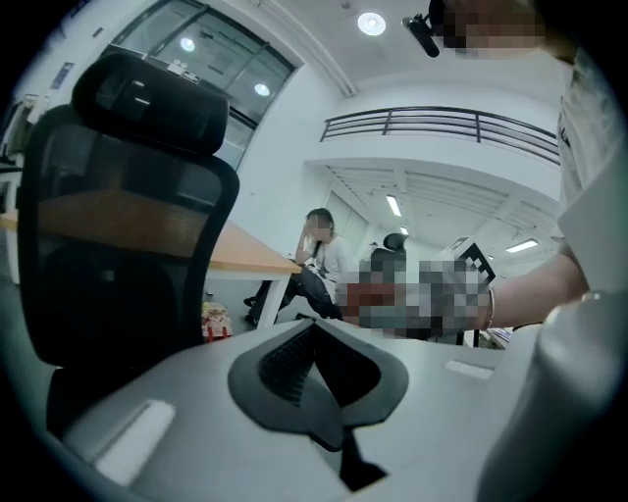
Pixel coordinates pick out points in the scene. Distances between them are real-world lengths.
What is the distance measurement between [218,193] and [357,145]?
8.879 feet

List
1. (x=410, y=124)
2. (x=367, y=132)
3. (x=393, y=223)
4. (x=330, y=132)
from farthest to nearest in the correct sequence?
(x=393, y=223) > (x=330, y=132) > (x=367, y=132) > (x=410, y=124)

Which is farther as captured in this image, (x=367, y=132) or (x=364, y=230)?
(x=364, y=230)

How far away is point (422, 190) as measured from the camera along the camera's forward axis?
2.545m

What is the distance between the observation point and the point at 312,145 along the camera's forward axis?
2967 mm

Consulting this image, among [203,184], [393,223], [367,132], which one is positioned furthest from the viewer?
[393,223]

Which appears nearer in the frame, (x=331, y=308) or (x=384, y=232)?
(x=331, y=308)

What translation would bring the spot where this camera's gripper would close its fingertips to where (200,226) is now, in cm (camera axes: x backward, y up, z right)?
(-17.7, 10.4, -26.3)

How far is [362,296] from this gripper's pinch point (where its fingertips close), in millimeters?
114

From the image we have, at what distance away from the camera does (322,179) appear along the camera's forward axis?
354.3 centimetres

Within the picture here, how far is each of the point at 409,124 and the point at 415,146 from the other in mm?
708

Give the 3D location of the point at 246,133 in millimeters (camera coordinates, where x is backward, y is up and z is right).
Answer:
(-2281, 2219, -1281)

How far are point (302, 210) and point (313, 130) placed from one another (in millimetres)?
1877

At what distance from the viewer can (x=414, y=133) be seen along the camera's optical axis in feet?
5.688

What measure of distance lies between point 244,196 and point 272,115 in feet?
5.464

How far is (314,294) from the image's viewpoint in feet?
3.432

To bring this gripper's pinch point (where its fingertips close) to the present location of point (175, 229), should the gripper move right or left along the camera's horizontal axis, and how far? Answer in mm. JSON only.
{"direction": "left", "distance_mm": 298}

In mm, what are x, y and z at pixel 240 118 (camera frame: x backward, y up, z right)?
(-2032, 2414, -1335)

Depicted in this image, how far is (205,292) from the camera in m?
1.232

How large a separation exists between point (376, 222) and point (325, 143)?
417.9cm

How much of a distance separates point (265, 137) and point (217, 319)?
2.934 m

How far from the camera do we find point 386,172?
258.6 cm

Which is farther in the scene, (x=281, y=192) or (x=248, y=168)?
(x=281, y=192)

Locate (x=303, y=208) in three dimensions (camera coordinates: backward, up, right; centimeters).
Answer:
(-345.2, 98.0, -24.1)

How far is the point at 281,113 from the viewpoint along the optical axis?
7.398 ft

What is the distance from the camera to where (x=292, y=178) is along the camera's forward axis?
2985 mm

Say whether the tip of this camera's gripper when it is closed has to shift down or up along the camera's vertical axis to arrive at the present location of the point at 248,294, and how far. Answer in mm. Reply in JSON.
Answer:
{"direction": "down", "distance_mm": 483}
